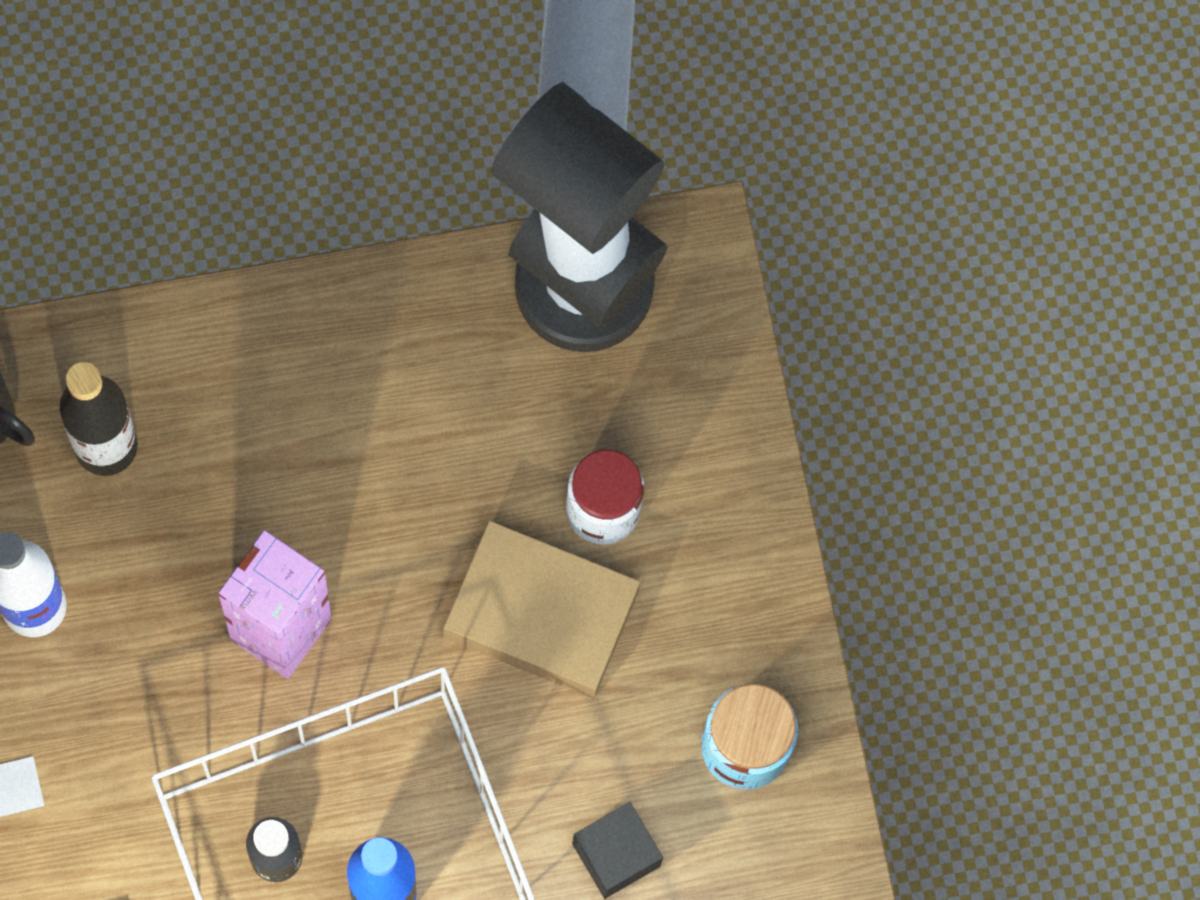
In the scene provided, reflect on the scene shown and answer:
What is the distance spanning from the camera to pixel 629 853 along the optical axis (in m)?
3.514

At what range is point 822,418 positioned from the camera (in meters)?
4.507

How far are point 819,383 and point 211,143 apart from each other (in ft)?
2.515

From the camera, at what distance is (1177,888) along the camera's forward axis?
4.383m

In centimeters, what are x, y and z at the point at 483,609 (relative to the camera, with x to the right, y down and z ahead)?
(-10.7, 14.7, 358.0)

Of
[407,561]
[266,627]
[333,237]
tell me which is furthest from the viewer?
[333,237]

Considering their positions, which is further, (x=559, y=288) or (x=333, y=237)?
(x=333, y=237)

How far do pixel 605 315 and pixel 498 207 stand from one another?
101.0 centimetres

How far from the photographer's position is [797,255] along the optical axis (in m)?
4.556

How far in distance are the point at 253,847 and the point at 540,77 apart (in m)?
0.734

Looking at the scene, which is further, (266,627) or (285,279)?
(285,279)

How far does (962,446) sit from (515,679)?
1.046m

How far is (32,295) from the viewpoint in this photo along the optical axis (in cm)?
451.0

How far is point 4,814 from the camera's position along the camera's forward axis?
355.8 centimetres

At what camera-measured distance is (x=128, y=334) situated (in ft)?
12.077

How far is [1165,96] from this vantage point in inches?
182.02

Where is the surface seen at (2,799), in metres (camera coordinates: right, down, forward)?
(-0.547, 0.320, 3.561)
